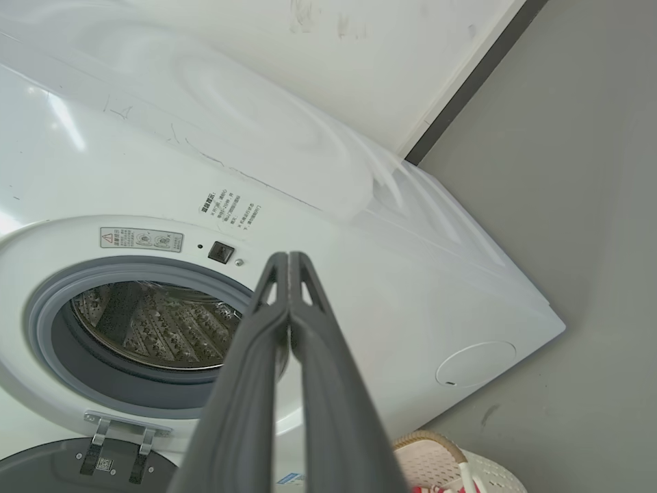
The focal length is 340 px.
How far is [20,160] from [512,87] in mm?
894

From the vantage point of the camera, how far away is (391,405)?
1.795 ft

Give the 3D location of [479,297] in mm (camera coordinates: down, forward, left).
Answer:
(60, 423, -176)

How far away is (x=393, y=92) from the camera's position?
0.858 meters

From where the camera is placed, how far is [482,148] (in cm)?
79.5

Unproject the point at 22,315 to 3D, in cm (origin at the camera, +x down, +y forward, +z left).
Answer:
(8.4, 36.0, 37.1)

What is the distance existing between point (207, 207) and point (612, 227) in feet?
1.812

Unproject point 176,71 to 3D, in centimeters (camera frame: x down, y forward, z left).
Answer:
(-22.0, 39.8, 18.9)

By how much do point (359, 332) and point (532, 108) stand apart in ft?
1.975

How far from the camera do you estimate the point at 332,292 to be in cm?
37.7

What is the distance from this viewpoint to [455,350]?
48.0cm

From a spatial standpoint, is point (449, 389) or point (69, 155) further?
point (449, 389)

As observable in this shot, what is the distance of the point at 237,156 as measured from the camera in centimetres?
30.2

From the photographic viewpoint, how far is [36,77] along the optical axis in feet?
0.700

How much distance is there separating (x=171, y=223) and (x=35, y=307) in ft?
0.702

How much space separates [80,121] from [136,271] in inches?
6.61

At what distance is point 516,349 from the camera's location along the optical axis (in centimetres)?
50.2

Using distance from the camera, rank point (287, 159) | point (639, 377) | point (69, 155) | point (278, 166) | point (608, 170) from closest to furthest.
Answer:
point (69, 155) < point (278, 166) < point (287, 159) < point (639, 377) < point (608, 170)

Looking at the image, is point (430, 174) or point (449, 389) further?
point (430, 174)

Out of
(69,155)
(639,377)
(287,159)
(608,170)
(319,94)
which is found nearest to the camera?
(69,155)

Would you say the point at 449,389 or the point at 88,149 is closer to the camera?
the point at 88,149

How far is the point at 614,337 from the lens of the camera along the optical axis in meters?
0.461

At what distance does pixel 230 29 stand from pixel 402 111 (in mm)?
462
